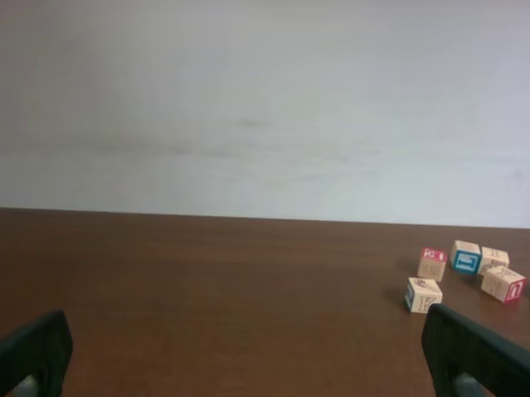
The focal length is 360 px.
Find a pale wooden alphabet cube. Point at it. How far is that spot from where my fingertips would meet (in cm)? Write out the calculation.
Where the fingertips would meet: at (245, 325), depth ≈ 9.5 cm
Pale wooden alphabet cube: at (423, 293), depth ≈ 40.5 cm
Forward = object depth − fingertip depth = 40.5 − 9.5 = 31.0 cm
Right of the fingertips ≈ 19.9 cm
Down from the fingertips ≈ 7.4 cm
Distance = √(forward² + right² + down²) = √(31.0² + 19.9² + 7.4²) = 37.6 cm
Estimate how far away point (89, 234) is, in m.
0.59
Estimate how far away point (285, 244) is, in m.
0.57
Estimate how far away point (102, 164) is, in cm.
64.2
